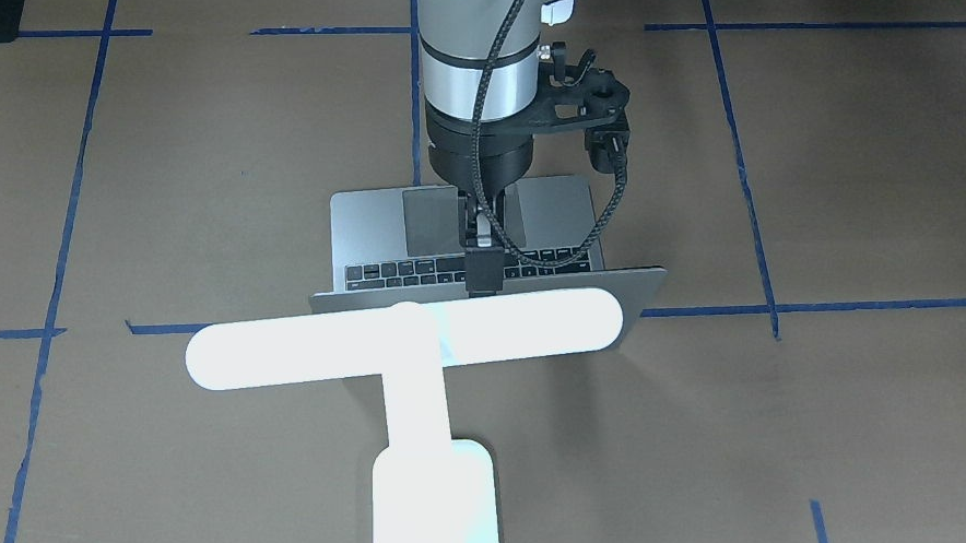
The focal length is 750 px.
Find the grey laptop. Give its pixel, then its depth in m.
(397, 246), 0.861 m
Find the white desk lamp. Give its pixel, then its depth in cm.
(438, 499), 43.5 cm
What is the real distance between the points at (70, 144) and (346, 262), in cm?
37.4
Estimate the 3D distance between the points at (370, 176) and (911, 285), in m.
0.648
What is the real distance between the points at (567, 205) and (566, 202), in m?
0.004
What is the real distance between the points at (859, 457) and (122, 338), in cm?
79.5
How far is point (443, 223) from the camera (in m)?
0.876
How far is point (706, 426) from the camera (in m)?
0.804
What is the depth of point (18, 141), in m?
0.909
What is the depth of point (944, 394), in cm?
82.3
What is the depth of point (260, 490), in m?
0.757
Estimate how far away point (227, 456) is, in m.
0.770
